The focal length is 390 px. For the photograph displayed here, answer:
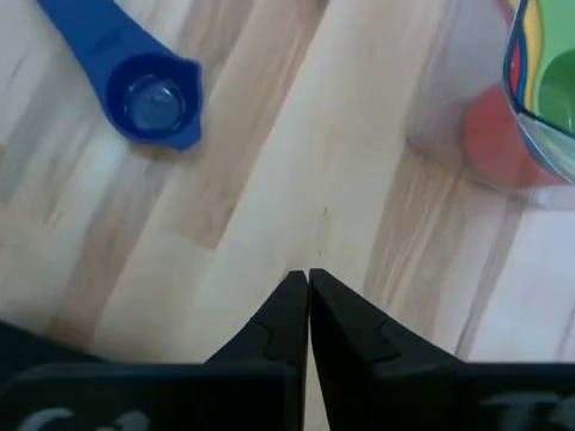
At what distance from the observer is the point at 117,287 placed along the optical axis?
0.712 feet

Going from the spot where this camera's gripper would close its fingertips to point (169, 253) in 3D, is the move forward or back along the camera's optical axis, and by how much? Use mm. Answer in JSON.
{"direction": "forward", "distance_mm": 116}

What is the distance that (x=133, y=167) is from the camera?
224 millimetres

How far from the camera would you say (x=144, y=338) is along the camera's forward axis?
0.718 ft

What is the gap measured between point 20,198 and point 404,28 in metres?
0.27

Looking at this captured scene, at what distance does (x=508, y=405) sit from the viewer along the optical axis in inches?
1.44

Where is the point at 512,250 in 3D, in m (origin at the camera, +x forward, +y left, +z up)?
(0.286, -0.162, -0.026)

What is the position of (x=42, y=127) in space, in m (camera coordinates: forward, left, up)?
(0.213, 0.139, 0.050)

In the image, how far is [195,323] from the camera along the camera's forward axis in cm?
22.7

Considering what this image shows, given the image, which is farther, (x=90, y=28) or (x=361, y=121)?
(x=361, y=121)

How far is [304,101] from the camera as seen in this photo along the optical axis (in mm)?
254

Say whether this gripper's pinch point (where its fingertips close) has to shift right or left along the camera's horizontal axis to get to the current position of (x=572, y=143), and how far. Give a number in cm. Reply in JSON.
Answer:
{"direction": "right", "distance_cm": 12.3}

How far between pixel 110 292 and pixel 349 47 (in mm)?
219

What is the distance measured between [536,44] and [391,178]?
0.359 feet

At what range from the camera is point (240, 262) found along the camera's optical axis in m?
0.24

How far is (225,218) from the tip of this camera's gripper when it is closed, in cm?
13.5

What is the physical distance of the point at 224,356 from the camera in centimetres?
6.0

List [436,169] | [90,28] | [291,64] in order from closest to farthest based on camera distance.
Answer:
[90,28], [291,64], [436,169]

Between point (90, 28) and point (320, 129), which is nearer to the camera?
point (90, 28)

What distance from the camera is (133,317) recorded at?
0.716ft

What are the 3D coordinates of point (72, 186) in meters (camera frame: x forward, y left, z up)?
(0.215, 0.123, 0.017)

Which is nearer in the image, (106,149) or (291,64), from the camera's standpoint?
(106,149)

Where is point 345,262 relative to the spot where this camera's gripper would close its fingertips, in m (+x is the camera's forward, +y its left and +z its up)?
(0.144, -0.032, -0.011)

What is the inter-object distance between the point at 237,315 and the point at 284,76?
155 millimetres

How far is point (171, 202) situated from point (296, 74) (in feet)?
0.38

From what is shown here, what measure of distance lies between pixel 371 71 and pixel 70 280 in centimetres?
23.2

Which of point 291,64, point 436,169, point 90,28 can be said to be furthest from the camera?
point 436,169
